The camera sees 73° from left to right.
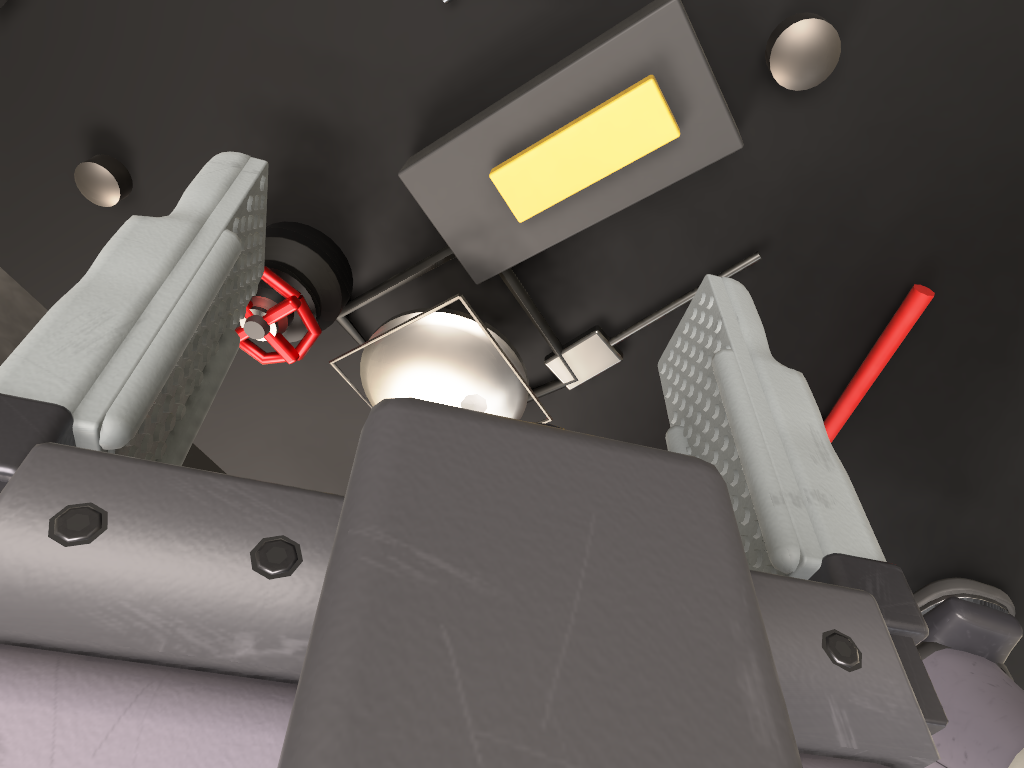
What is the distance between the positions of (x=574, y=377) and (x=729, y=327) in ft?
1.49

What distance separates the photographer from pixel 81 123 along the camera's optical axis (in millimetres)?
531

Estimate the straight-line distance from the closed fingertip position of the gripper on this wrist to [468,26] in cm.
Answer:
36.2

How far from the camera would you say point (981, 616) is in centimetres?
66.6

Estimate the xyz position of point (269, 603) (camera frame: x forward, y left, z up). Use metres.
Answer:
(0.063, 0.022, -0.020)

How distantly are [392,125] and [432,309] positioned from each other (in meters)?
0.13

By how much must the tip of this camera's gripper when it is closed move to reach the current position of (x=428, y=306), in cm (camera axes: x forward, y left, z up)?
(43.1, 6.4, 4.0)

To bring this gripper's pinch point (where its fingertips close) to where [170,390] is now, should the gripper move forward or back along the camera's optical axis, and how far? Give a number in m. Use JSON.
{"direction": "back", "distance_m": 0.050}

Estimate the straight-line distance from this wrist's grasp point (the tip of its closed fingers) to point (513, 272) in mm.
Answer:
398

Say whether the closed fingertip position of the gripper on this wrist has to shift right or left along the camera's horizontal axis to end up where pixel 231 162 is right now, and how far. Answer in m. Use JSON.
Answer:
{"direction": "left", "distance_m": 0.047}

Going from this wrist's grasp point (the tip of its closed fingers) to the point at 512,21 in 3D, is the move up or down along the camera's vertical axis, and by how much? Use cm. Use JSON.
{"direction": "up", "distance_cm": 20.7}

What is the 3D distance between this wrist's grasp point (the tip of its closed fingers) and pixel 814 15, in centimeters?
37.2

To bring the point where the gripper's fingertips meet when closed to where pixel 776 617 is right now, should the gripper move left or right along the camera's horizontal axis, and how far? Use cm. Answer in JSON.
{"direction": "right", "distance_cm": 3.6}

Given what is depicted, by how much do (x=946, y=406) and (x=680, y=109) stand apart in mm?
346

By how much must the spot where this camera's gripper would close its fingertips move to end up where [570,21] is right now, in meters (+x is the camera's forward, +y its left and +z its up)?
(0.286, -0.043, 0.205)

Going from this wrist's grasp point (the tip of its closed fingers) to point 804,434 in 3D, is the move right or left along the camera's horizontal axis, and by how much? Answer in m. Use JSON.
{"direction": "right", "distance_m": 0.057}

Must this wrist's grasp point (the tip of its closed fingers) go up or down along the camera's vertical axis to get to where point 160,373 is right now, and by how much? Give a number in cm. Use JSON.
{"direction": "down", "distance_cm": 2.4}

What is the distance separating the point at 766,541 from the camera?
0.10m

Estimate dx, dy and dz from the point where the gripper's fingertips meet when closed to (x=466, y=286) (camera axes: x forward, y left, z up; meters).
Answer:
(0.414, 0.031, 0.055)

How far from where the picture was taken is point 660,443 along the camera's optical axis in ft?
2.10
